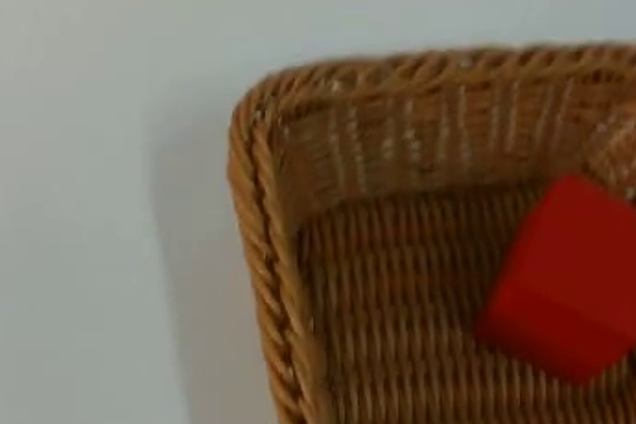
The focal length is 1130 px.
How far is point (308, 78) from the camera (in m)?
0.41
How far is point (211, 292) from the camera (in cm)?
45.3
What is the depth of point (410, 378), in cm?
43.7
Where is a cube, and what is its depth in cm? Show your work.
Location: (577, 288)
Edges: (540, 366), (621, 200)
Size in the image = sqrt((621 - 540)**2 + (366 - 200)**2) = 185 px
Actual size ~ 6.8 cm
Distance = focal length * actual size / size in the image = 1130 * 6.8 / 185 = 41.5 cm
